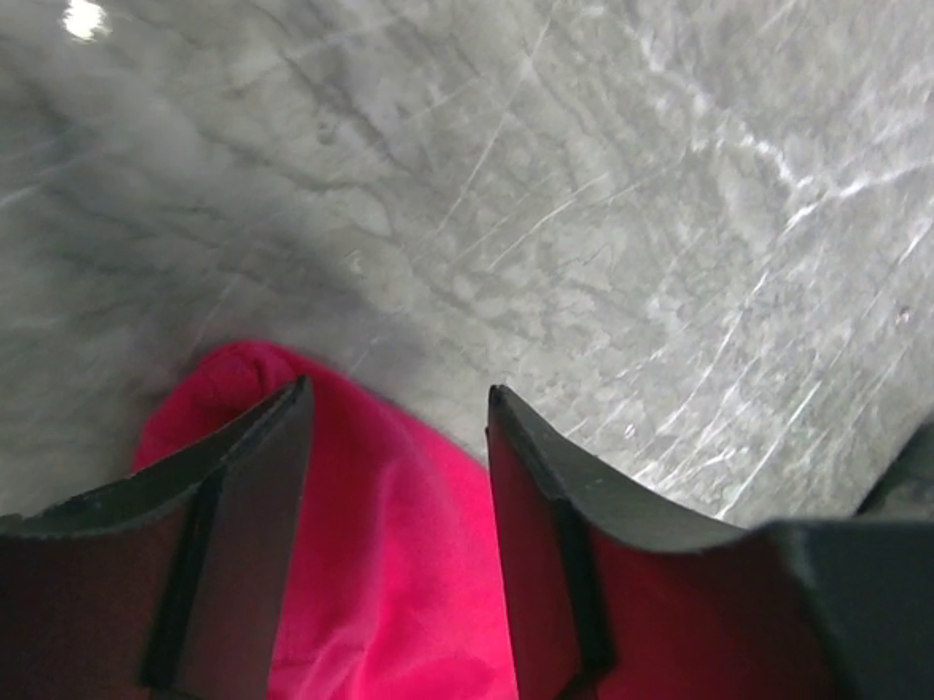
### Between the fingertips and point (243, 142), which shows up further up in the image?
Point (243, 142)

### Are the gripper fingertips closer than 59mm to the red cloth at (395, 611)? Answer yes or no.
No

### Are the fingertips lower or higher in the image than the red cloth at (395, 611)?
Higher

